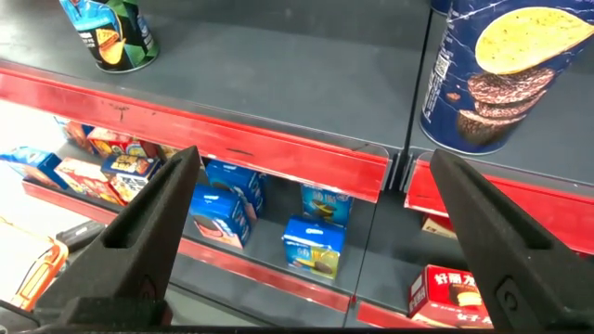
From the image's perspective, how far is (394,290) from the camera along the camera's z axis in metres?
0.525

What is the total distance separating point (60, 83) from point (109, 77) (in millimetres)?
49

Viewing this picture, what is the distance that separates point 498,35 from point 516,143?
102mm

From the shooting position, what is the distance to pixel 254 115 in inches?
10.42

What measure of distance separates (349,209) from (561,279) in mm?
475

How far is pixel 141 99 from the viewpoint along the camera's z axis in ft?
0.980

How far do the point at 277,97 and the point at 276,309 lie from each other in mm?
667

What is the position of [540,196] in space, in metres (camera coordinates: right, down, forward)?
(0.171, 0.021, 0.209)

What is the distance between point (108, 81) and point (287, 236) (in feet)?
1.053

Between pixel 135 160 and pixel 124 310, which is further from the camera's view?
pixel 135 160

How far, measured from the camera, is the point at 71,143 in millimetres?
791

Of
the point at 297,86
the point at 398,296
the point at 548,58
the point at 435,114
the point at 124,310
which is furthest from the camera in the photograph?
the point at 398,296

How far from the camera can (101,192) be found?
26.28 inches

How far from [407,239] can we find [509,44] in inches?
18.62

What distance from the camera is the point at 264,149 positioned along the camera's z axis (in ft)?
0.865

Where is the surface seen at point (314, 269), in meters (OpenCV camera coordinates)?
(0.032, 0.183, 0.536)

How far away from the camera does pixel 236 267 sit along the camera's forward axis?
23.47 inches

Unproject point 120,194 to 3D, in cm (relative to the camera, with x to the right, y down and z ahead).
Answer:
(-36.8, 5.9, 63.2)

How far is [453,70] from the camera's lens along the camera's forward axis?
18.7 centimetres

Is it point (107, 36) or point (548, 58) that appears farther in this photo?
point (107, 36)

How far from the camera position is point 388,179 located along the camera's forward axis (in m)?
0.242

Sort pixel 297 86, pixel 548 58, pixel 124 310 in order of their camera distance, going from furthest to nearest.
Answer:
pixel 297 86, pixel 548 58, pixel 124 310
